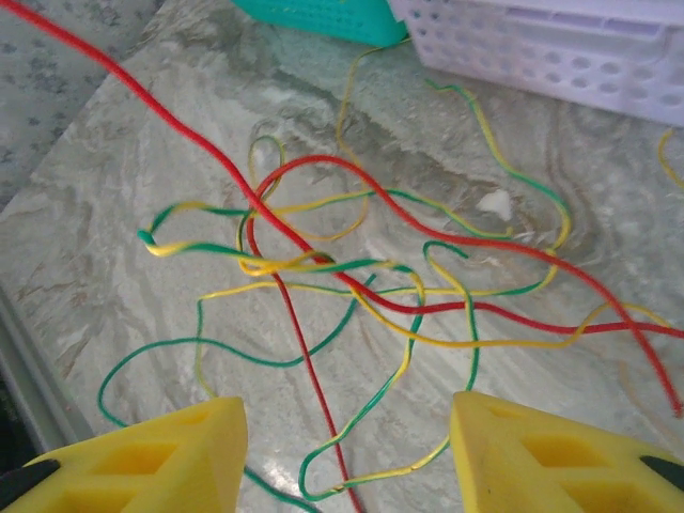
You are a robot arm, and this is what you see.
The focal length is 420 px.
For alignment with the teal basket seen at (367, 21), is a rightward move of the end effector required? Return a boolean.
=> true
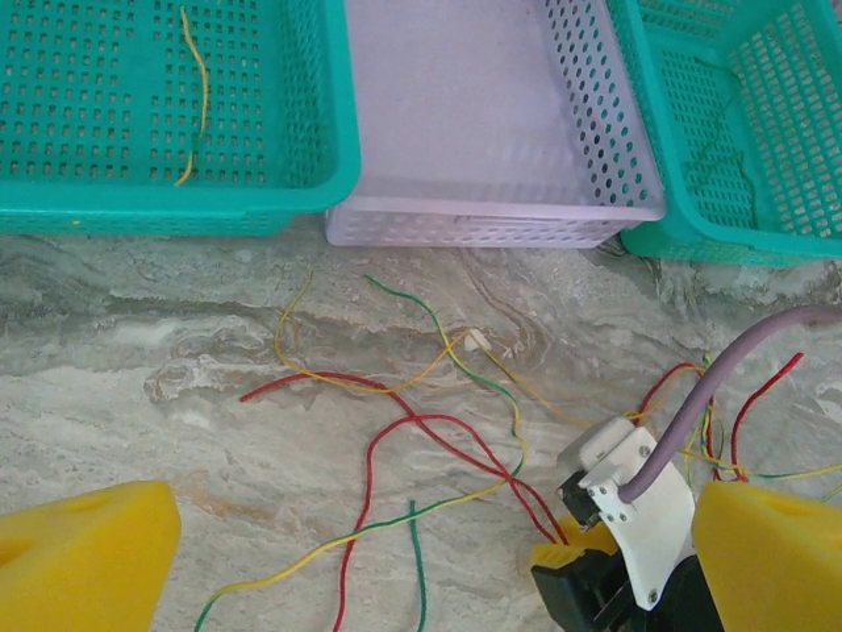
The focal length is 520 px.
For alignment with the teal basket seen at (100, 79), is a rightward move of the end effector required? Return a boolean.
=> false
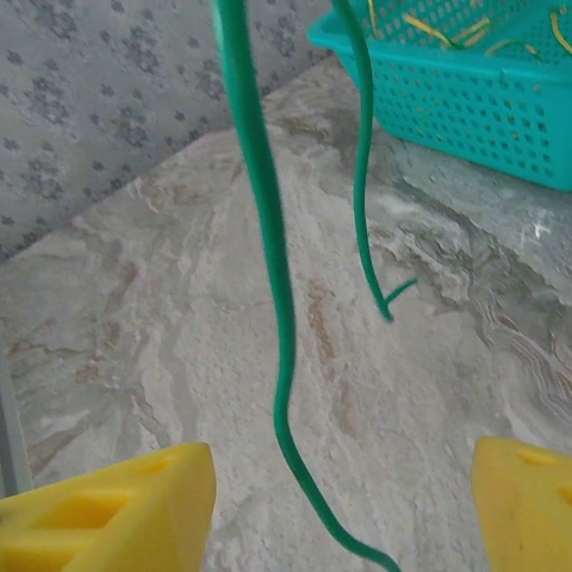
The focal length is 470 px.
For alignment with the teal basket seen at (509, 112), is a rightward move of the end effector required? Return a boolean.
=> true
